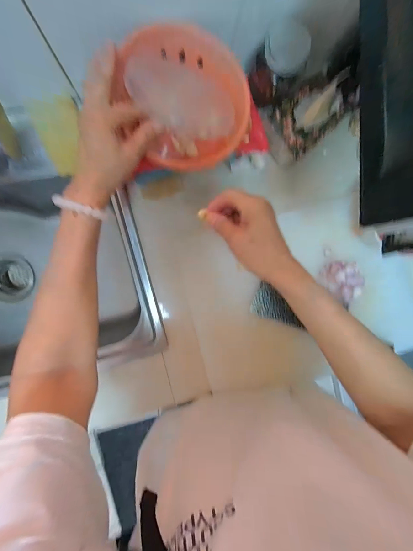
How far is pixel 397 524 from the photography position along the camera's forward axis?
0.176 meters

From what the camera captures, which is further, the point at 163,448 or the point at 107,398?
the point at 107,398

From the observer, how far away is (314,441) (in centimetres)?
27.3

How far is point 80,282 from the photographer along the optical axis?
0.283 metres

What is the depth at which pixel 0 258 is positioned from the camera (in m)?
0.624

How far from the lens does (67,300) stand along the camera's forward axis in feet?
0.888

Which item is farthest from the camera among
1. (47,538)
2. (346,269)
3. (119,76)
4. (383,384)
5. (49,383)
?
(346,269)

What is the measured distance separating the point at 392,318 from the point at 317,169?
1.062ft

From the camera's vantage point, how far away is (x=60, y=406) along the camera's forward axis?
24.2 cm

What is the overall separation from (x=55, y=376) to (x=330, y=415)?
0.312 meters

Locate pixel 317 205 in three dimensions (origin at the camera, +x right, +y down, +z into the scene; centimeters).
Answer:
(20.8, -13.1, 49.1)

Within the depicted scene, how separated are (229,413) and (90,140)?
1.321ft

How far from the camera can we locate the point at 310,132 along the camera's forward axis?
1.444 feet

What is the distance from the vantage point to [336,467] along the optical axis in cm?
23.2

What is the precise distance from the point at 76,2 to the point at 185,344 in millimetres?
683

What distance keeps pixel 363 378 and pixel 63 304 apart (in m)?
0.325

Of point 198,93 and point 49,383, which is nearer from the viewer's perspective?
point 49,383

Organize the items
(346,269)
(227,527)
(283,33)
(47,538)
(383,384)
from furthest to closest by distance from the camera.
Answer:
(346,269) → (283,33) → (383,384) → (227,527) → (47,538)

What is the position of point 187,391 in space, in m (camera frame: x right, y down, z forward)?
(-0.033, 0.210, 0.473)

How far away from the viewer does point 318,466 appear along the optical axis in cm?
23.7

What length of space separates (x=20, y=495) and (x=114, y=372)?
0.941 feet

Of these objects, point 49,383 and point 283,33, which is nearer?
point 49,383

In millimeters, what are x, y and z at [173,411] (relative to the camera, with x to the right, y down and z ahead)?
(-59, 240, 463)
